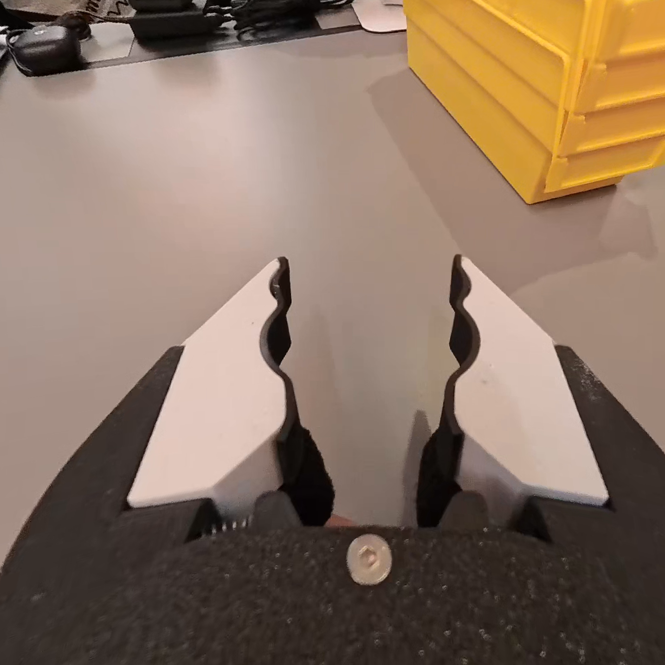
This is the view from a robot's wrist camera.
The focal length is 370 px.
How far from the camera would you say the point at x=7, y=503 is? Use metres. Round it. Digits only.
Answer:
0.20
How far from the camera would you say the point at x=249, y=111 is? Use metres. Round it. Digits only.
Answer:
0.38
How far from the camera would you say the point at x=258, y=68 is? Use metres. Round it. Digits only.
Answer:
0.43
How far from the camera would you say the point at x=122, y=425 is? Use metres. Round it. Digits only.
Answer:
0.08
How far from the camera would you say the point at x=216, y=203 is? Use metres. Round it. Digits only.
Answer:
0.30
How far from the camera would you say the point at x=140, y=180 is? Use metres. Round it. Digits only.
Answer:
0.33
